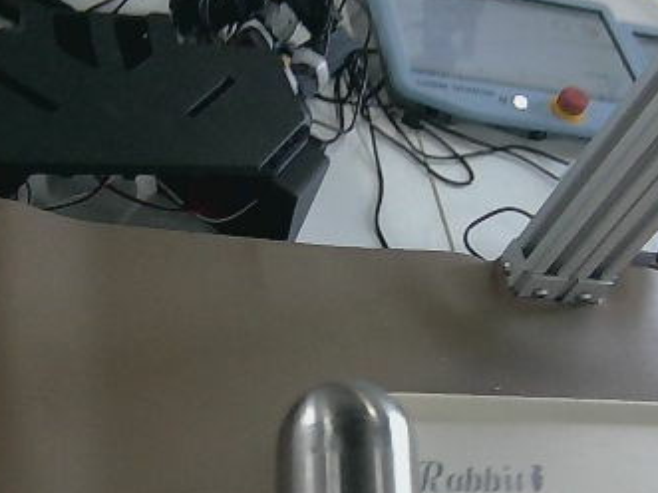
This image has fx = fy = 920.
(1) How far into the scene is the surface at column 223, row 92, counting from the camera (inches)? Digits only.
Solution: 25.4
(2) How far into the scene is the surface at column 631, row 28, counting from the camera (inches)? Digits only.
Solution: 45.3
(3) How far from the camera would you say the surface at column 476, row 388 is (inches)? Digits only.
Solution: 21.9
